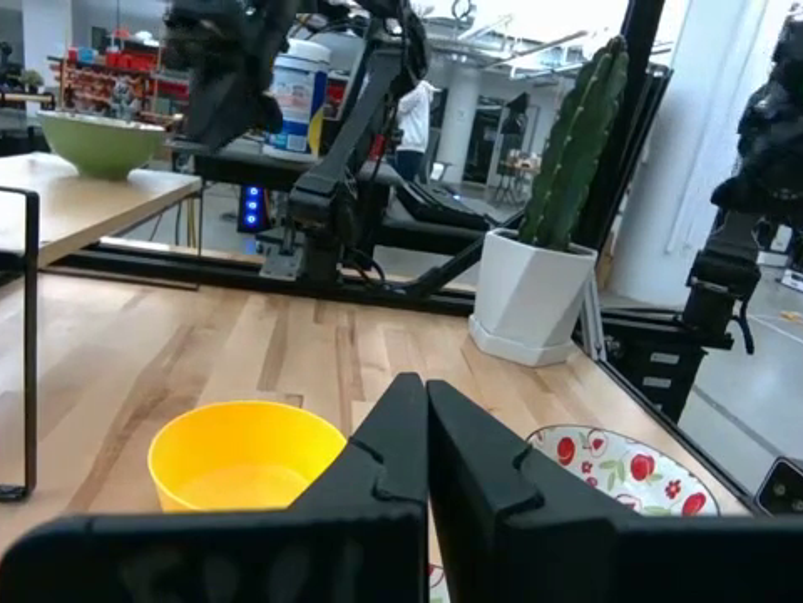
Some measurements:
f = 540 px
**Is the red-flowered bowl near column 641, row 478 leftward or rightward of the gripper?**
For the red-flowered bowl near column 641, row 478, it's right.

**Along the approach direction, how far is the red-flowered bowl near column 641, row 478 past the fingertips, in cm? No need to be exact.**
22 centimetres.

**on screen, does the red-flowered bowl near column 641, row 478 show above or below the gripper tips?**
In the photo, the red-flowered bowl near column 641, row 478 is below the gripper tips.

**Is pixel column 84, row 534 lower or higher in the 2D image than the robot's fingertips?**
In the 2D image, pixel column 84, row 534 appears lower than the robot's fingertips.

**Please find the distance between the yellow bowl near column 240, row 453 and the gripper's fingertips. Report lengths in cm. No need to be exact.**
It measures 33 centimetres.

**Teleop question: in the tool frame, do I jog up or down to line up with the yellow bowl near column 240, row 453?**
To aim directly at the yellow bowl near column 240, row 453, the end effector must shift, in its own frame, down.

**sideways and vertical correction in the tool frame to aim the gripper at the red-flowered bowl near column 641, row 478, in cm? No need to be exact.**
Move 17 centimetres to the right and 19 centimetres down.

